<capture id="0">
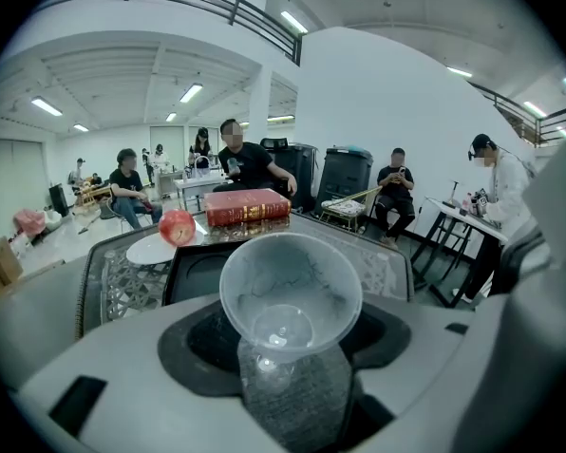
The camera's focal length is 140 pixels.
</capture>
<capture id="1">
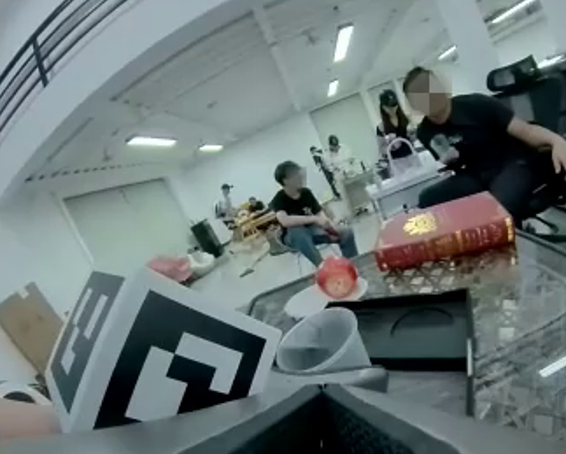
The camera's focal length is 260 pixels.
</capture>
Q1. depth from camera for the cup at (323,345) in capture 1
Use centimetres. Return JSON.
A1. {"result_cm": 21.7}

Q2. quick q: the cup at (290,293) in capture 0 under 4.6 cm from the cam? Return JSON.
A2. {"result": false}

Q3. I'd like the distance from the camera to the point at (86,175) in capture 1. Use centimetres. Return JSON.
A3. {"result_cm": 434.4}

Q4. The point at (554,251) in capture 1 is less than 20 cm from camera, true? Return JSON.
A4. {"result": false}

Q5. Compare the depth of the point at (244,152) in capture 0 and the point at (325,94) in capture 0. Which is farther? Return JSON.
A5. {"result": "point at (325,94) in capture 0"}

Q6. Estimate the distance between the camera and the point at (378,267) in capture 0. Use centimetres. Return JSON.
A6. {"result_cm": 29.1}

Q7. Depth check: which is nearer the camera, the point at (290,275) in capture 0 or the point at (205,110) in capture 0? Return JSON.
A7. {"result": "point at (290,275) in capture 0"}

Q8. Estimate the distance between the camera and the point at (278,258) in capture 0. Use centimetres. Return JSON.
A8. {"result_cm": 10.3}

